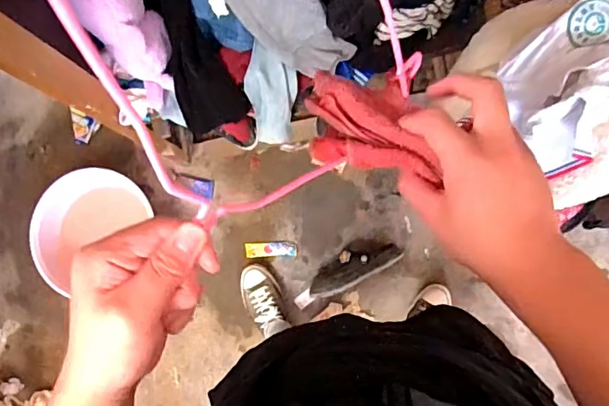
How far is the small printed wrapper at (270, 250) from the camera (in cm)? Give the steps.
Opposite edges: (244, 250), (296, 248)
Actual span ≈ 14.9 cm
Apparent span = √((296 - 244)² + (250 - 248)²) = 52 px
Focal length ≈ 510 px
Distance = focal length · actual span / apparent span = 510 · 14.9 / 52 = 146.1 cm
